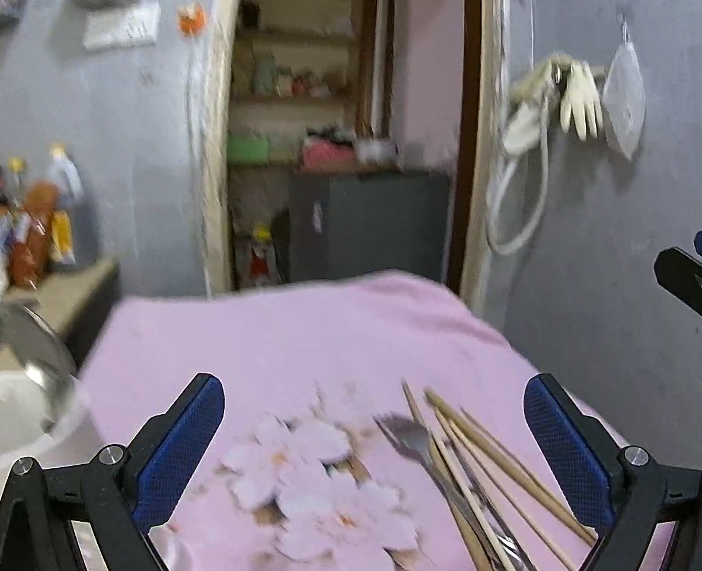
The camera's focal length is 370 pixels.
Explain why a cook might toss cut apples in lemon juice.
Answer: The acid in lemon juice slows the browning of the cut fruit.
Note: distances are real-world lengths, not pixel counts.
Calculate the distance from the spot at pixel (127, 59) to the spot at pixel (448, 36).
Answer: 122.2 cm
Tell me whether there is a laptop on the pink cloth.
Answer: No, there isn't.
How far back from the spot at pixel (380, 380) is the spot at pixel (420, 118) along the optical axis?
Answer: 116.2 cm
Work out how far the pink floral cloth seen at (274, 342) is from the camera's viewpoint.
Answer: 39.7 cm
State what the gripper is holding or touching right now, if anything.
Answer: Nothing
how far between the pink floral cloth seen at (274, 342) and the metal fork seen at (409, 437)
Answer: 19.4 cm
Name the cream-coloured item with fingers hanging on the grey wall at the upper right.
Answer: A rubber glove
